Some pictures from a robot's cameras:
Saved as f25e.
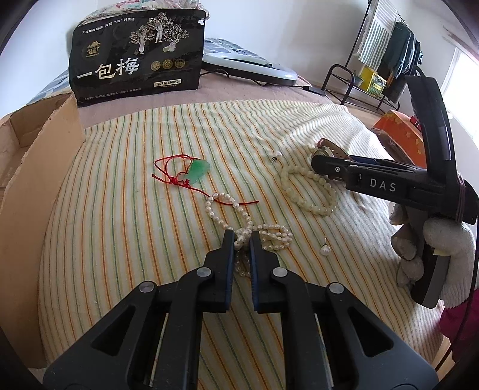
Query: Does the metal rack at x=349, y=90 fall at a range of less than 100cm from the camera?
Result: No.
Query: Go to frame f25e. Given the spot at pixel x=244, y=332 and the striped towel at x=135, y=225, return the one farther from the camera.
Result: The striped towel at x=135, y=225 is the farther one.
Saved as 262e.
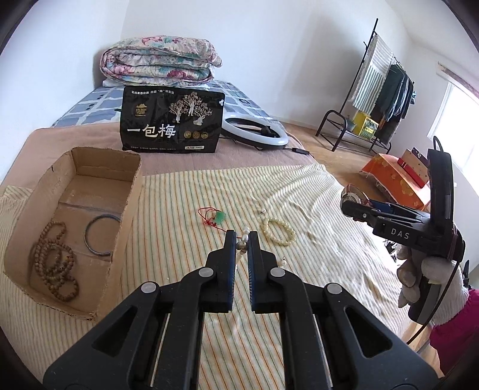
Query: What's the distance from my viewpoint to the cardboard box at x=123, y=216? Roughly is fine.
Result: I'd estimate 18cm.
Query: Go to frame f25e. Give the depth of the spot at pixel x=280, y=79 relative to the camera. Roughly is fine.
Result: Roughly 34cm from the viewpoint.
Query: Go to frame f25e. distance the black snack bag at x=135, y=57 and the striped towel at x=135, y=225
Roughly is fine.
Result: Looks like 26cm.
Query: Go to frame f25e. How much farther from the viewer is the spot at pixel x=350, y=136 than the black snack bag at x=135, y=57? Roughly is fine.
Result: It's 7cm deeper.
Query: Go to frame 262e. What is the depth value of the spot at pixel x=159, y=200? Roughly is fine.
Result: Estimated at 29cm.
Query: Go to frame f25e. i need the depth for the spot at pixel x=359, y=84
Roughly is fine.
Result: 140cm.
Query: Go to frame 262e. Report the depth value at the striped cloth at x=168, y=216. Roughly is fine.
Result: Approximately 27cm.
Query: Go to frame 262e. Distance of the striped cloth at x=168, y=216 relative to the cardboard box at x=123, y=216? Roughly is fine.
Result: Straight line: 10cm.
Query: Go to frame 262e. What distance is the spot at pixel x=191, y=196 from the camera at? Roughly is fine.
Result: Its depth is about 32cm.
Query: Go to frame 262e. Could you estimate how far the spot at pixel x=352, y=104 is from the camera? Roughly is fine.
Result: About 154cm from the camera.
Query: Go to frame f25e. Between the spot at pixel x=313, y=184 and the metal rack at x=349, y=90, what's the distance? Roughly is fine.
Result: Best guess: 173cm.
